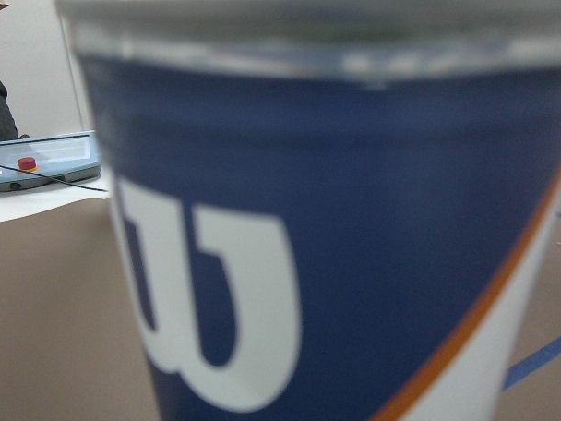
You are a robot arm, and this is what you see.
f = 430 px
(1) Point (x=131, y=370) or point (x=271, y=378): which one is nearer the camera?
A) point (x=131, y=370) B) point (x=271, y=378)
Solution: B)
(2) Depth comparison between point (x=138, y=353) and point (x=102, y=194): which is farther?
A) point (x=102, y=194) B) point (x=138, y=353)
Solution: A)
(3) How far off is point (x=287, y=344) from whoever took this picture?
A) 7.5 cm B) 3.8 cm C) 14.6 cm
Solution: C)
